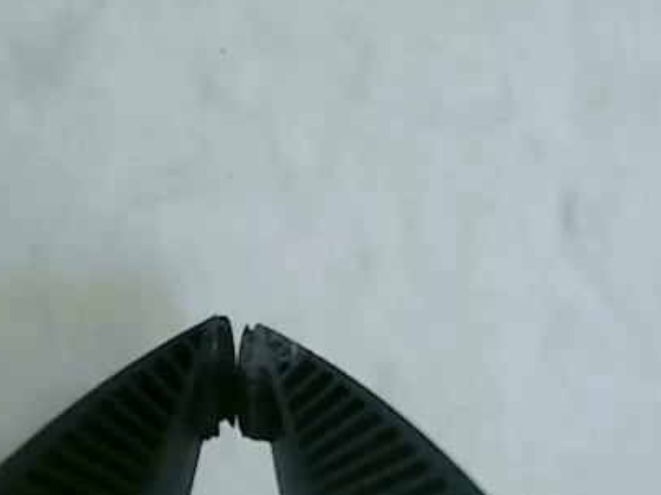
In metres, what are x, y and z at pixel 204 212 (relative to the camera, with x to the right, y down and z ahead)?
(-0.030, -0.008, 0.174)

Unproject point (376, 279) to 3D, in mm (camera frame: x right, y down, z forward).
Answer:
(11, 8, 186)

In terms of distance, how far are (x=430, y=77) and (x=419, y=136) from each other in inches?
0.68

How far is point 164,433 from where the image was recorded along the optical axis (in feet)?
0.34

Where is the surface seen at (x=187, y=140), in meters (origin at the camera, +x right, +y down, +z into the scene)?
(-0.034, -0.026, 0.176)

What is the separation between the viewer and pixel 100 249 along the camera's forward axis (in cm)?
16.4

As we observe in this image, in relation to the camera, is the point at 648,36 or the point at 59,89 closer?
the point at 59,89

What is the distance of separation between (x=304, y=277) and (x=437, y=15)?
8.4 centimetres

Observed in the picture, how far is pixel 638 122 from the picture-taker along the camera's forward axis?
0.22 meters

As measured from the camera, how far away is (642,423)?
0.20 m

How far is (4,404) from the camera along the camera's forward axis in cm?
15.3

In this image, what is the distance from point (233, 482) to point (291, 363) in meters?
0.06

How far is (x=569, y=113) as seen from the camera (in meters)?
0.21

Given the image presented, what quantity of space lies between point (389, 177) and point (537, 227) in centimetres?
4.5

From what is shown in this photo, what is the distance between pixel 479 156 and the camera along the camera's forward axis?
0.664 ft

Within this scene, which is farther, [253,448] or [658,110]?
[658,110]

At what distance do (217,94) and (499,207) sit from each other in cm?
8.1

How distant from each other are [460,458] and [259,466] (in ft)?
0.17

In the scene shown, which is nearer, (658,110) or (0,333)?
(0,333)

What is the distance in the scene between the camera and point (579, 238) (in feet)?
0.69

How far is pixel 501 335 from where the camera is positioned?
0.641ft
